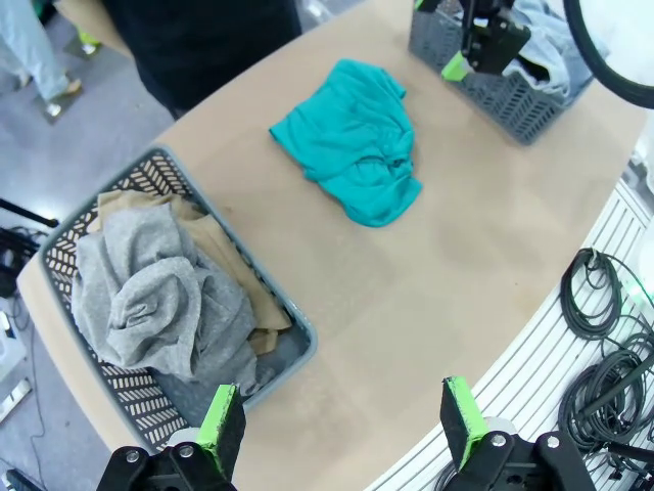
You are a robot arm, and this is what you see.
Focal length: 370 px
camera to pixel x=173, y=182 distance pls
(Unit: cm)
Roughly 46.8cm

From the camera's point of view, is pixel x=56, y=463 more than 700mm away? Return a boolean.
True

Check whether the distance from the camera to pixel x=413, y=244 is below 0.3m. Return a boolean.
False

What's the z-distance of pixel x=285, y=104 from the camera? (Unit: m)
Roughly 0.555m

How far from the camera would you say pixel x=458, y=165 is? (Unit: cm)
Roughly 52.7cm

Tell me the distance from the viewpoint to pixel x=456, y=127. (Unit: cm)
Roughly 54.4cm

